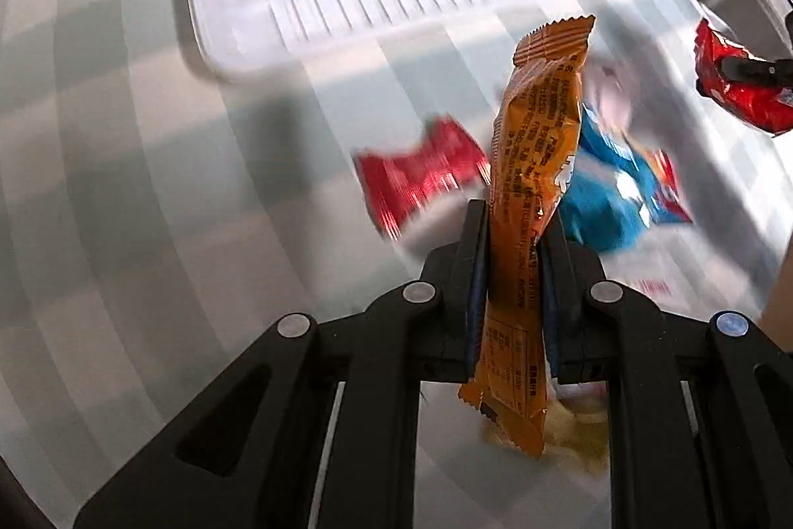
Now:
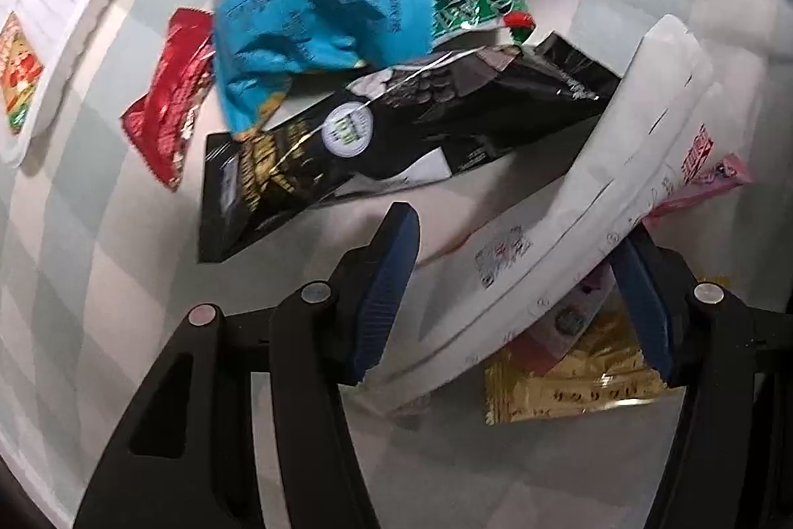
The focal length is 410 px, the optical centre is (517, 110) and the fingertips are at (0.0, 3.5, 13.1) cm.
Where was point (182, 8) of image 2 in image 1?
[453, 121]
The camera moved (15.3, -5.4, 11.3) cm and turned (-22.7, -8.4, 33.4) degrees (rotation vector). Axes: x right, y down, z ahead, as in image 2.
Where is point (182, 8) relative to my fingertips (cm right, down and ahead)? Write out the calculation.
Same point in image 1: (453, 121)
Lens distortion: too large to triangulate
Depth by eye ~ 16.2 cm
Right of the camera ~ -18.3 cm
Down from the camera ~ -5.5 cm
Offset = (right, down, depth) - fingertips = (-18.3, -5.5, 16.2) - (0.0, 3.5, 13.1) = (-18.3, -9.0, 3.1) cm
Is that point where the fingertips would close? no
